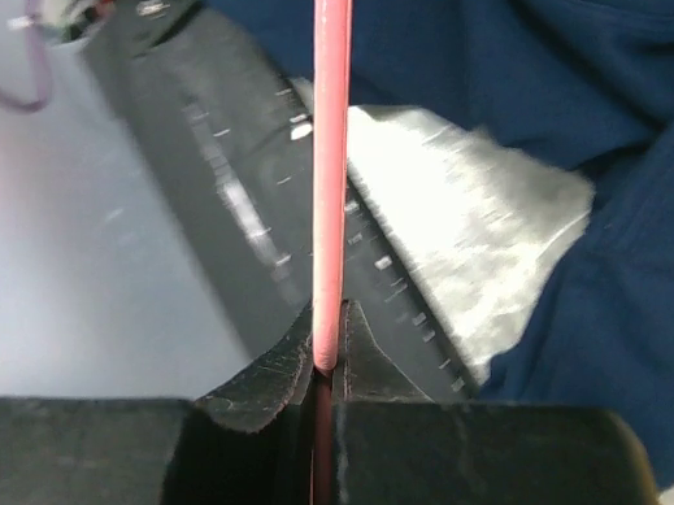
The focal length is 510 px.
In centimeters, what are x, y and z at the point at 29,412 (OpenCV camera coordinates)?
(-2.0, 1.1, 3.4)

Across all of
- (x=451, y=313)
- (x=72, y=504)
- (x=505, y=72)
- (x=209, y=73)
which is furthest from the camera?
(x=209, y=73)

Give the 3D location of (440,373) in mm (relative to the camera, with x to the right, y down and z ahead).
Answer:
(58, 68, 285)

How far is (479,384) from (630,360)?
0.282 ft

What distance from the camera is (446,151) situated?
0.281 meters

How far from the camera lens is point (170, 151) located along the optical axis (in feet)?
1.173

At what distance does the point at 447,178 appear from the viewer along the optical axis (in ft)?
0.922

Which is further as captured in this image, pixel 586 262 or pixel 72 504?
pixel 586 262

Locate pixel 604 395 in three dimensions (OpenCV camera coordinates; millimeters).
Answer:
(117, 62, 218)

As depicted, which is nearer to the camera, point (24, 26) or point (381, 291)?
point (381, 291)

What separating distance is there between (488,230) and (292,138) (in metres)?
0.133

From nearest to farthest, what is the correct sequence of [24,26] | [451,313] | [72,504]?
[72,504], [451,313], [24,26]

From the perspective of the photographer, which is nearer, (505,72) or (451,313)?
(505,72)

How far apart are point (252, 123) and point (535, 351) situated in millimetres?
218

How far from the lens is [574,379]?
22.2 cm

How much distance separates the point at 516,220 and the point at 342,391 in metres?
0.210

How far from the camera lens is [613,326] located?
0.687 ft

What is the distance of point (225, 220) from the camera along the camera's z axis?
34.0cm

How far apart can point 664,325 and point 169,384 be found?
30.7 cm

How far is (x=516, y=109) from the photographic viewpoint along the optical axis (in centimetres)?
20.9

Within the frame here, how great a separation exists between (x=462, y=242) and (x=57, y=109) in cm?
33.3

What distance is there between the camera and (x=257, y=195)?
0.330 meters

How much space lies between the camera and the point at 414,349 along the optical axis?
0.291 meters
